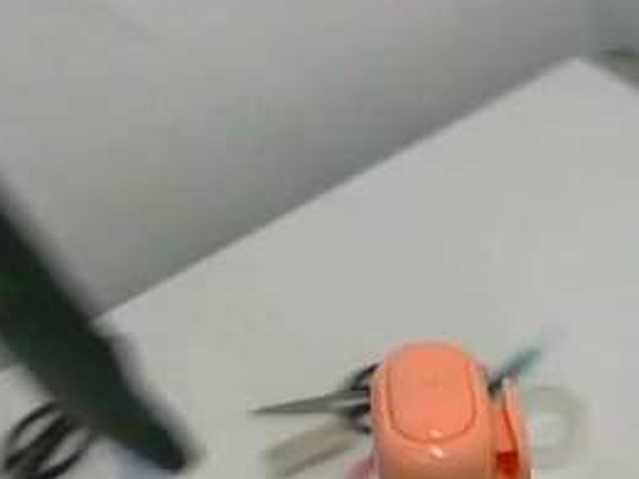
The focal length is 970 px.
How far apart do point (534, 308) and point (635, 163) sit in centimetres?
16.7

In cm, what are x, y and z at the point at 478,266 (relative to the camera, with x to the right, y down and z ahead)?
(11.5, 1.9, 69.8)

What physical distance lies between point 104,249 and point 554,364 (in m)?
0.424

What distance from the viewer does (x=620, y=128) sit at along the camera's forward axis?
77.3 centimetres

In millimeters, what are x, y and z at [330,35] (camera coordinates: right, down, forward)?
(12, -170, 858)

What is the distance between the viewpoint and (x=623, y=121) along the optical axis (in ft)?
2.551

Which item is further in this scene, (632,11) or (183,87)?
(632,11)

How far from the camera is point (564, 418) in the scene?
0.571 m

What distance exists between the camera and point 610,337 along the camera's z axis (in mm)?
611

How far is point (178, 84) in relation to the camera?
0.823m

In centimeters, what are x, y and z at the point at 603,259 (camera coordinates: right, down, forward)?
(20.0, 1.3, 66.8)

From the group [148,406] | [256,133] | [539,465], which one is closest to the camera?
[148,406]

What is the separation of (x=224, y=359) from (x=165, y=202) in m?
0.212

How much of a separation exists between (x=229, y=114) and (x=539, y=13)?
0.317 meters

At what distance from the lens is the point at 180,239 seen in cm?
88.9

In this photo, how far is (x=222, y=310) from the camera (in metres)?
0.742

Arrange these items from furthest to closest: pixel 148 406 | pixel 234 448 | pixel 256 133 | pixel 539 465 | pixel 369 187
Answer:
1. pixel 256 133
2. pixel 369 187
3. pixel 234 448
4. pixel 539 465
5. pixel 148 406

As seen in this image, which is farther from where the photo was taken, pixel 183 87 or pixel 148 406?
pixel 183 87

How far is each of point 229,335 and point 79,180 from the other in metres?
0.202

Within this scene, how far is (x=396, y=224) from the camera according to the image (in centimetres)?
75.8

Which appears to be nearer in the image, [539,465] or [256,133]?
[539,465]

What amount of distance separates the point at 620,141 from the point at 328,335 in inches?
11.22

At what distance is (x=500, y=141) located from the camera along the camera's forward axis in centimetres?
80.5
